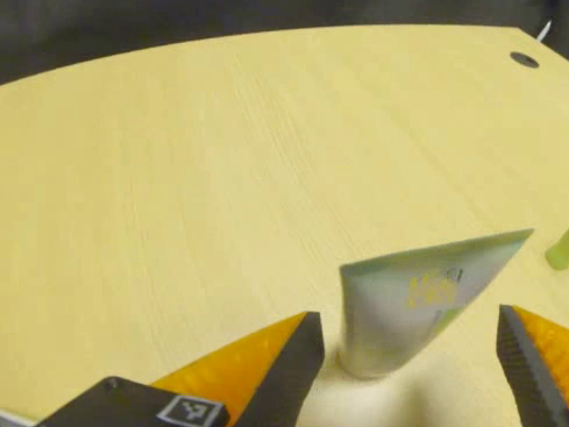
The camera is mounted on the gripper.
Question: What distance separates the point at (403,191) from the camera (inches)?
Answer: About 12.3 in.

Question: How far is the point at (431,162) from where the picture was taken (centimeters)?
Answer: About 33.4 cm.

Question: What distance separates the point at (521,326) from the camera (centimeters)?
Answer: About 11.2 cm.

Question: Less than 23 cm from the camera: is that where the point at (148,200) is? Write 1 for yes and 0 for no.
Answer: 0

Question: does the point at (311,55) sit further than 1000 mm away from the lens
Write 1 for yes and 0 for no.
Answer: 0

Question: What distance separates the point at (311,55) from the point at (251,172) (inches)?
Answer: About 9.7 in.

